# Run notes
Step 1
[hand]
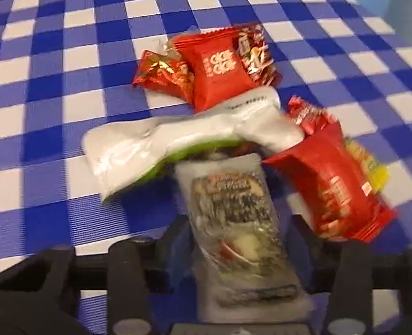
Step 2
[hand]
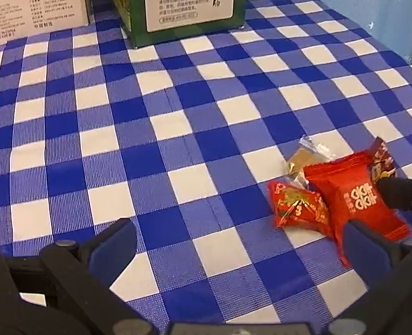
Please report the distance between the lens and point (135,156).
0.260m
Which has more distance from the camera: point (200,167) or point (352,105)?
point (352,105)
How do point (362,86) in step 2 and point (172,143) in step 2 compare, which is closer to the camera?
point (172,143) in step 2
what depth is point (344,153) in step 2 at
0.268m
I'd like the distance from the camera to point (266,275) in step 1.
0.139m
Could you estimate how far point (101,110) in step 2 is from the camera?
0.290m
